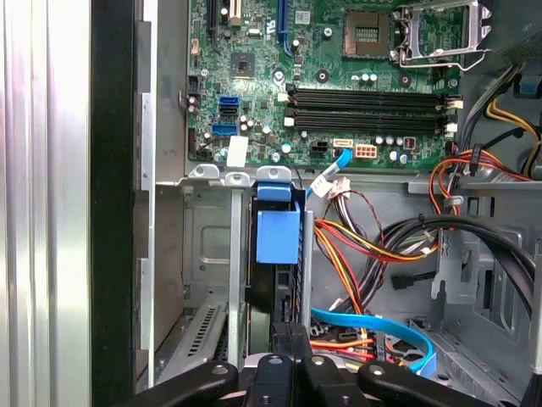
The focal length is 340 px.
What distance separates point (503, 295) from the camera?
0.296 metres

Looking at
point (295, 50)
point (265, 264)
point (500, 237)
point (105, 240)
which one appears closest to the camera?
point (105, 240)

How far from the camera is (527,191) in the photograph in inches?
8.52

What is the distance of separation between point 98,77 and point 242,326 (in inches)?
5.38

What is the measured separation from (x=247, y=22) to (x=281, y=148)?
11.6 cm

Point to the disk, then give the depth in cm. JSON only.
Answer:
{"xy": [273, 284], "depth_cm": 17.3}

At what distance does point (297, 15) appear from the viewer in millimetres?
295

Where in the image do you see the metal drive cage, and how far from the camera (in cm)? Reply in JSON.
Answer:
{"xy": [207, 254], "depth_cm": 32.2}

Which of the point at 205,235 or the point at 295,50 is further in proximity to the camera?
the point at 205,235

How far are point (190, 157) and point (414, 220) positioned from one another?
20.0cm

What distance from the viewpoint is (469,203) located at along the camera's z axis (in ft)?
1.018

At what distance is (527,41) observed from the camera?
244mm

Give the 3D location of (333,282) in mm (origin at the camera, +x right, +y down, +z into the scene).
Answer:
(60, 72, 324)

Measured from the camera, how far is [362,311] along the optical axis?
0.830ft

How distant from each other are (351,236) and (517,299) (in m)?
0.119

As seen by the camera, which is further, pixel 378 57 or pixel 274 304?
pixel 378 57

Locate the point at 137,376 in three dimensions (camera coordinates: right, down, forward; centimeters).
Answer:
(-6.4, 8.0, 15.8)

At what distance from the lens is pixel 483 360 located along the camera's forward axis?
0.260 meters

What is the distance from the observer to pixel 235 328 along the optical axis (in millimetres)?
173
